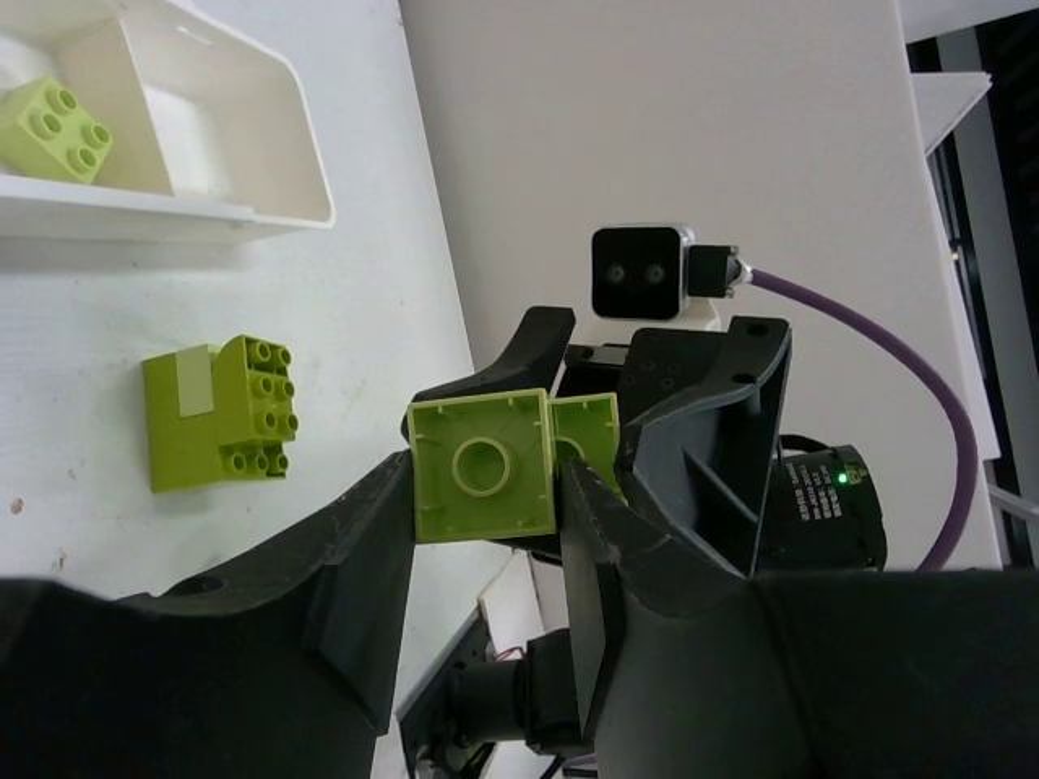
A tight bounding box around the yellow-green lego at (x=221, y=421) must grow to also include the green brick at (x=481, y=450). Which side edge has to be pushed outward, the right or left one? right
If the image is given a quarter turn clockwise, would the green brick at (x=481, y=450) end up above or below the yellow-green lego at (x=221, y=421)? below
